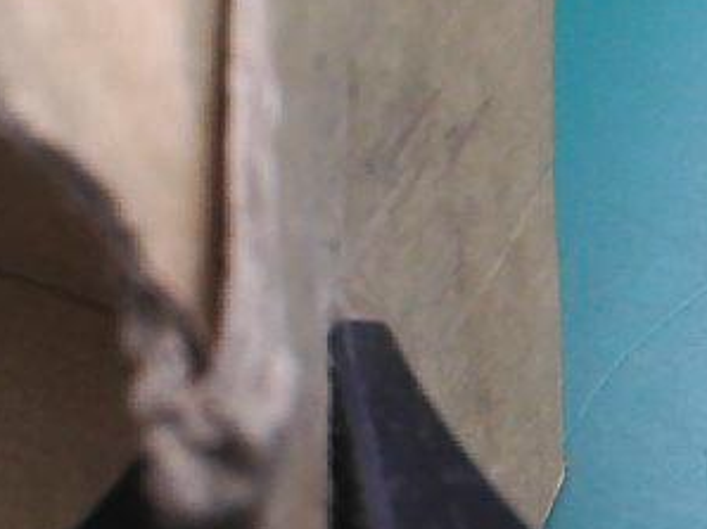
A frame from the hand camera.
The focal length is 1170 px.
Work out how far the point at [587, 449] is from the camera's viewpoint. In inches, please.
9.3
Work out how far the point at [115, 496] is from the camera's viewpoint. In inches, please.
3.5
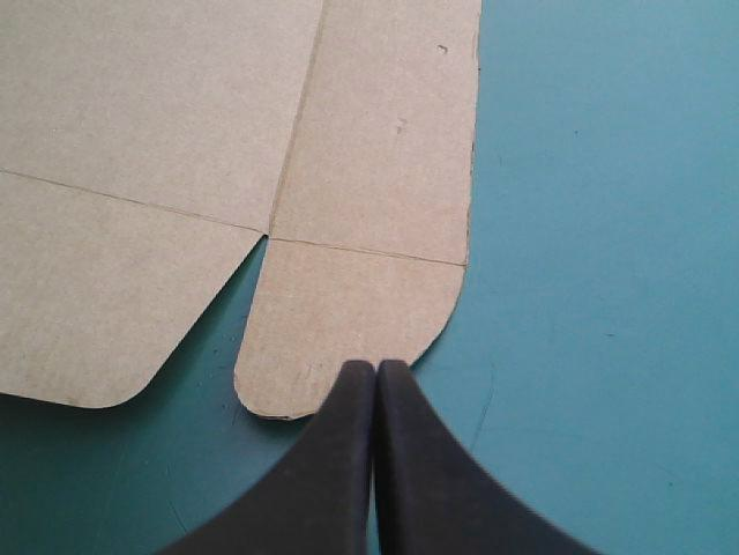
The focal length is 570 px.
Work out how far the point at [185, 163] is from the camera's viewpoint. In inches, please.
12.0
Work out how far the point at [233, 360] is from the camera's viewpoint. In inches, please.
10.0
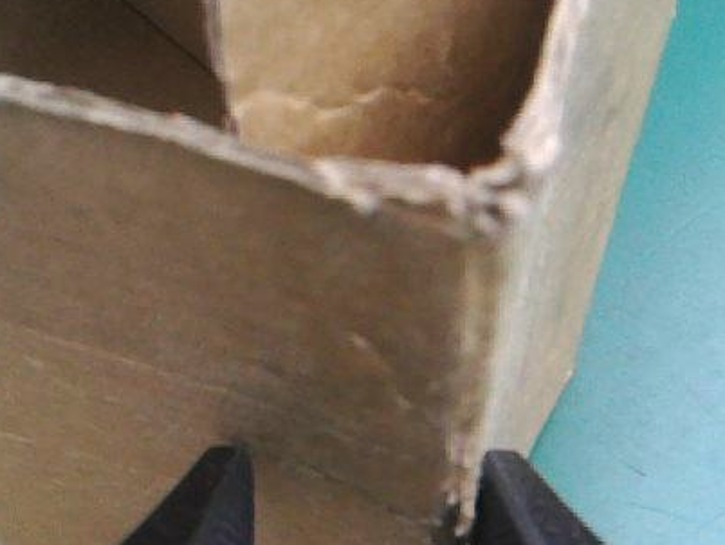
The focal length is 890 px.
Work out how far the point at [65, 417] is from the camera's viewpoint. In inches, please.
5.6
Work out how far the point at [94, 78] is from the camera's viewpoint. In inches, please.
12.0
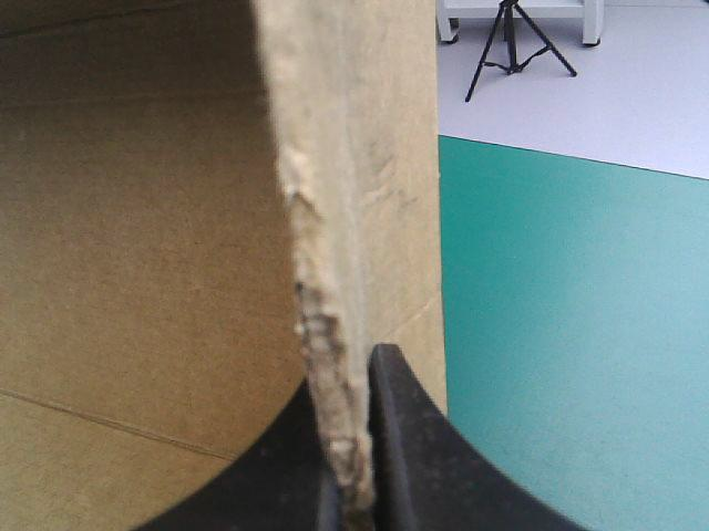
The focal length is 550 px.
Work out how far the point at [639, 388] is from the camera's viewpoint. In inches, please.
18.8
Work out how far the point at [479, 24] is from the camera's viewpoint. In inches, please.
99.2
